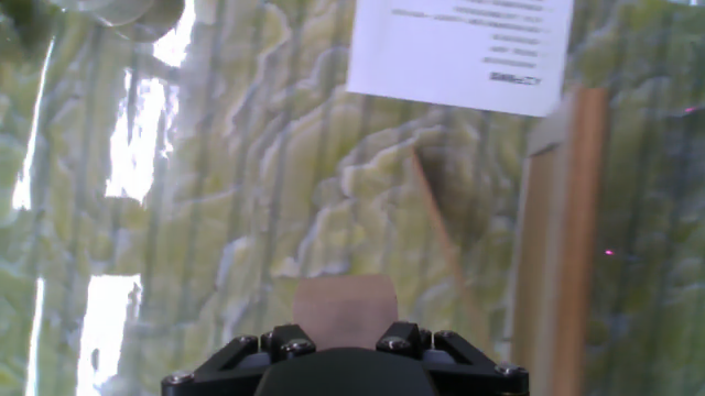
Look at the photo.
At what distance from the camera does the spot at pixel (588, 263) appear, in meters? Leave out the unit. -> 0.248
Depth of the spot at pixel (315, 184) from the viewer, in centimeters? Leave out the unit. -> 50.1
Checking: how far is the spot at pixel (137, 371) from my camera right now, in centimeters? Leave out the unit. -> 51.5
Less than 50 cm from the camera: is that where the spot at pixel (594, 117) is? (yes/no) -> Yes
